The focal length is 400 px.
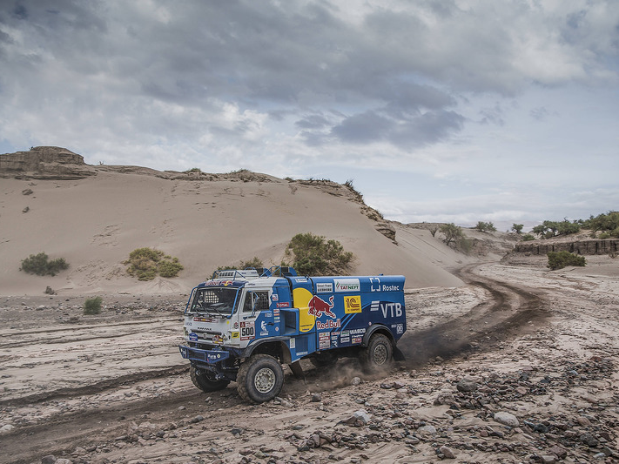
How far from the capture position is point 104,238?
37.2 metres

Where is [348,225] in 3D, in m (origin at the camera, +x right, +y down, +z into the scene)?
(4.27, -0.76, 43.62)

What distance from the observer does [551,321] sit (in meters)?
16.9

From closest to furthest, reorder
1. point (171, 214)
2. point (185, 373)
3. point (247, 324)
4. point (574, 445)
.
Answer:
point (574, 445)
point (247, 324)
point (185, 373)
point (171, 214)

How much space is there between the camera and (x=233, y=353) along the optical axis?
8.50 metres

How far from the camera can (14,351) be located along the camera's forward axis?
1242 centimetres

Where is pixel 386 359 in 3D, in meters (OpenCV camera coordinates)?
(2.18, 3.65, 11.35)

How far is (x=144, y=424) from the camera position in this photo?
296 inches

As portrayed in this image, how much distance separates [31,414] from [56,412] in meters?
0.44

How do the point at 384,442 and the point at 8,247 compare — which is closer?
the point at 384,442

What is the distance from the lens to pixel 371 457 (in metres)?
6.08

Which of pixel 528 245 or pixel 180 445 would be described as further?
pixel 528 245

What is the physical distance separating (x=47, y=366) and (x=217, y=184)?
41160 millimetres

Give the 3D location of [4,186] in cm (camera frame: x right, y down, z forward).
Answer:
(-3708, -550, 4758)

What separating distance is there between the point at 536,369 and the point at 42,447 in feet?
35.5

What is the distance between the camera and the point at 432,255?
70238 millimetres

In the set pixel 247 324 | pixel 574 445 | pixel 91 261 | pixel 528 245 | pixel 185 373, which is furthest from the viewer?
pixel 528 245

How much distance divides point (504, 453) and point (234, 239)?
33135 mm

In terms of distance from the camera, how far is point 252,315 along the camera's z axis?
8.83 metres

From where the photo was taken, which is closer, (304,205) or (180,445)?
(180,445)

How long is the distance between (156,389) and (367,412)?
523 centimetres

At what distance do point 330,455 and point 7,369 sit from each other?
962 centimetres

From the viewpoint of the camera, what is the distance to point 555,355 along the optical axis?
11.5 metres
